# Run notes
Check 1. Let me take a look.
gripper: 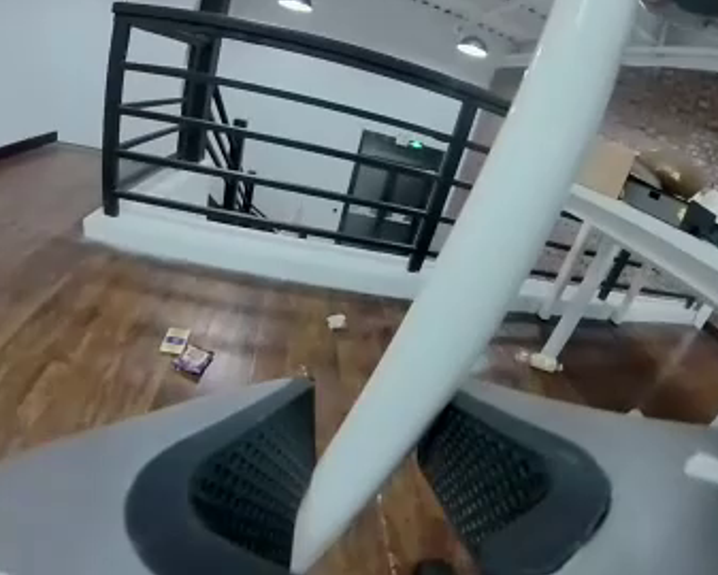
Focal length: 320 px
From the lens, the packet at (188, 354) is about 90.1 centimeters away.
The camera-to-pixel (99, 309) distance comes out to 91.8 centimeters.
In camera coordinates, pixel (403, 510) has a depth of 71.7 centimeters.
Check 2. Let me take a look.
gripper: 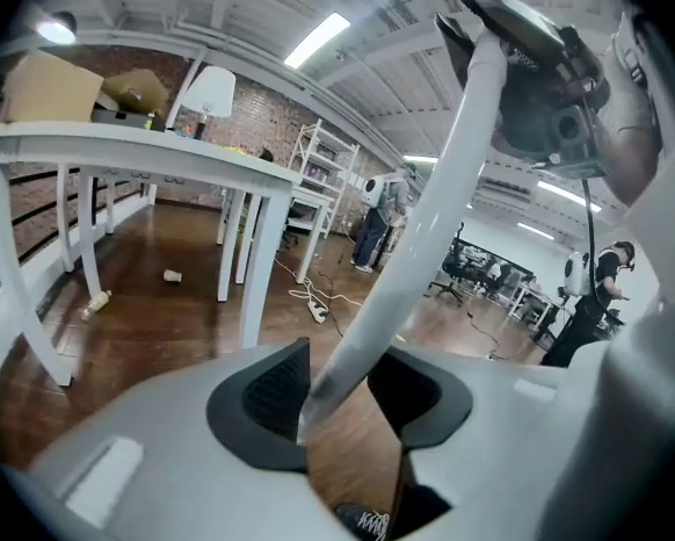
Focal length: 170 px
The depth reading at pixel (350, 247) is 367.9 centimeters.
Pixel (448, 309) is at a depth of 229.1 centimeters.
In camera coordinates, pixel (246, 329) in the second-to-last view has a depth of 108.4 centimeters.
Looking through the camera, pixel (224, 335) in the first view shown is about 103.1 centimeters away.
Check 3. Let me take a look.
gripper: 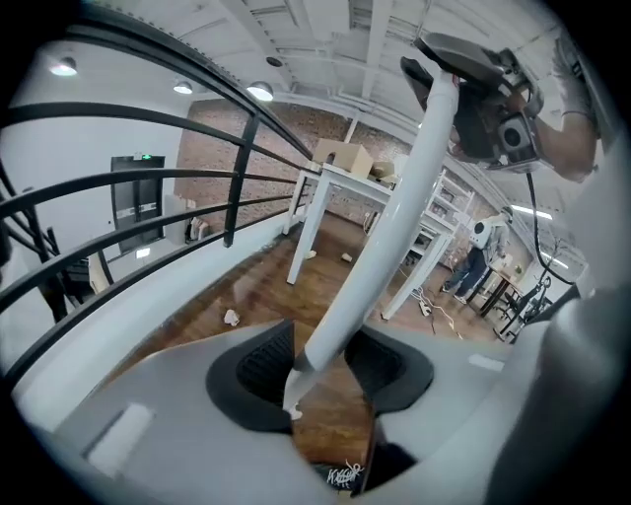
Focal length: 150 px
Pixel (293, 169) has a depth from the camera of 352.2 centimeters.
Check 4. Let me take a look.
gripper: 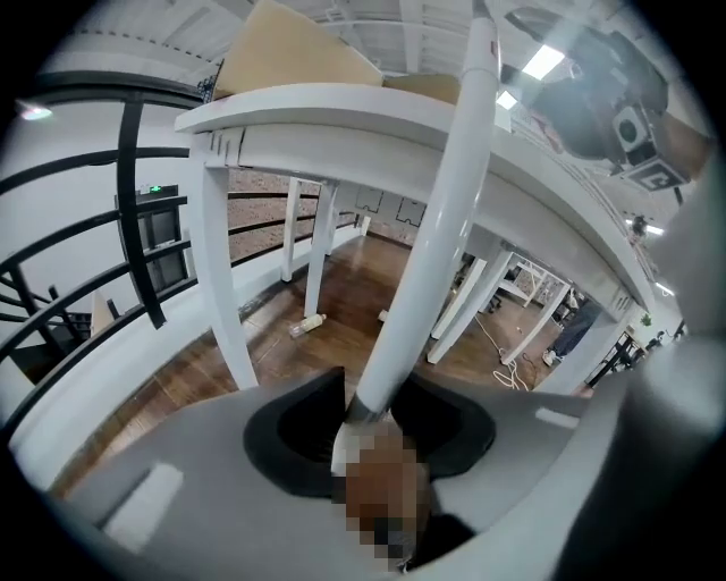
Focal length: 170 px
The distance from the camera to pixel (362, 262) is 185.9 centimeters.
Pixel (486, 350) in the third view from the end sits 154.0 centimeters from the camera.
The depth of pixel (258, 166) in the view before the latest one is 360.4 centimeters.
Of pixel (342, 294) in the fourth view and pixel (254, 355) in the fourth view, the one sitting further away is pixel (342, 294) in the fourth view.
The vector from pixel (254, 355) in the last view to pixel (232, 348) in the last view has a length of 36.6 centimeters.
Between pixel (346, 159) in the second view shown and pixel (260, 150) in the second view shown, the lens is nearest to pixel (260, 150) in the second view shown.
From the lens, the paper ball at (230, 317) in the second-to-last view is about 60.5 centimeters away.
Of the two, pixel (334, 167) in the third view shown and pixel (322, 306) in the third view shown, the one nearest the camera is pixel (334, 167) in the third view shown.
